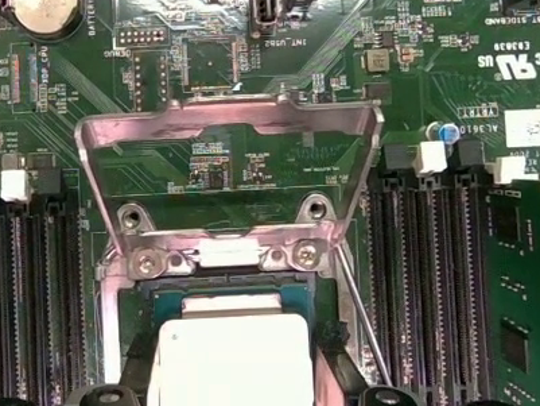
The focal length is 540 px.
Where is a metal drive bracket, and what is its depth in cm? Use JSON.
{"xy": [299, 246], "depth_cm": 15.8}
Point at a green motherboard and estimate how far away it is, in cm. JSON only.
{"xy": [467, 20], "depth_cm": 16.7}
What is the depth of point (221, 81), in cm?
16.6
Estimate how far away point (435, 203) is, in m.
0.159
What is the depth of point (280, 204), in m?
0.164
